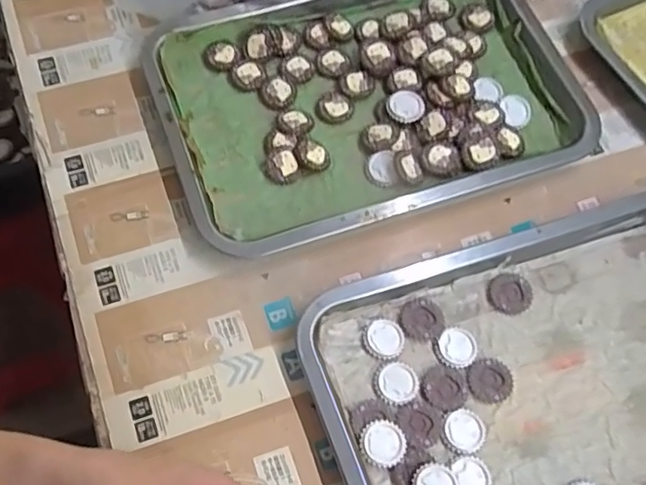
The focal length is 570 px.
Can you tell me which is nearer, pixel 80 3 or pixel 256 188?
pixel 256 188

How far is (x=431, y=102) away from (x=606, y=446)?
0.271 metres

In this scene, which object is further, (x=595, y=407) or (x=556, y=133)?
(x=556, y=133)

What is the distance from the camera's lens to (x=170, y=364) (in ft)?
1.172

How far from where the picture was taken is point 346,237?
0.413 metres

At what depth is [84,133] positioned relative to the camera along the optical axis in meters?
0.428

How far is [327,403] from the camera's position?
0.348m

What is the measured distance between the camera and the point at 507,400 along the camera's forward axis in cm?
37.2

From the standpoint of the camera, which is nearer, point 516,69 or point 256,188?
point 256,188

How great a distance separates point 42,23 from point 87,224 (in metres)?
0.194

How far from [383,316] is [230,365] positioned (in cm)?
10.7

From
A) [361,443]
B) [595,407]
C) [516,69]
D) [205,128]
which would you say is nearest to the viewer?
[361,443]

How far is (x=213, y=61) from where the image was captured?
463 mm

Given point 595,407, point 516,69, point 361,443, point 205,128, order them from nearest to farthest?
point 361,443 → point 595,407 → point 205,128 → point 516,69

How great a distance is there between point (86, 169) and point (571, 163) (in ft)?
1.188

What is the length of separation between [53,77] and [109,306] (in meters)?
0.205

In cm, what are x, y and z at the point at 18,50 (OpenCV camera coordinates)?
(-24.6, -15.5, 45.3)

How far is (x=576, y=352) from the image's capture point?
39.6 centimetres

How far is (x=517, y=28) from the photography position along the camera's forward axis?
0.504 m

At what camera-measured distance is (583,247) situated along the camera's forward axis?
0.430 meters

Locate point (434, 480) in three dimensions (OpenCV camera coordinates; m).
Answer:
(0.066, 0.143, 0.335)

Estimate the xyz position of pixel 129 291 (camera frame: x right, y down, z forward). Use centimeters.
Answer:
(-13.3, 3.3, 37.4)

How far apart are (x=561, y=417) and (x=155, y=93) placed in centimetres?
36.0
